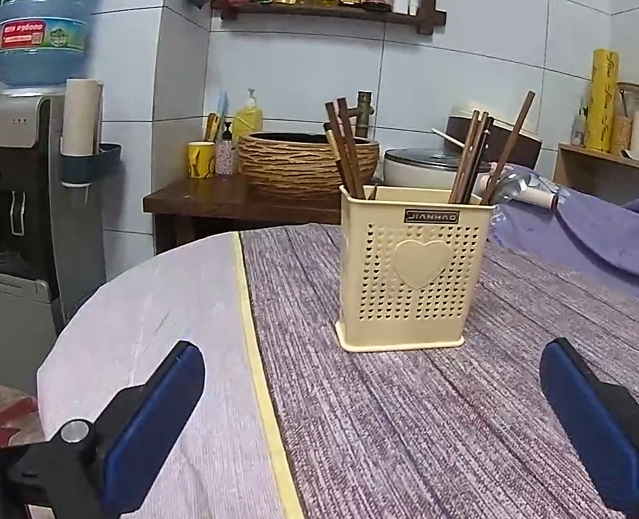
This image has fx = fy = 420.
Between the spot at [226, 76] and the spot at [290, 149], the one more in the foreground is the spot at [290, 149].
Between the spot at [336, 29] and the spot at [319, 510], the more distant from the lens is the spot at [336, 29].
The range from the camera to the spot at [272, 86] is 130 centimetres.
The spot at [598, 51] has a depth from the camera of 104 centimetres.
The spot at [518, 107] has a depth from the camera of 128 centimetres.
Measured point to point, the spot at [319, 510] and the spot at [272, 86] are 130 centimetres apart.
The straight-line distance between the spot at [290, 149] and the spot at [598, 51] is 110 centimetres.
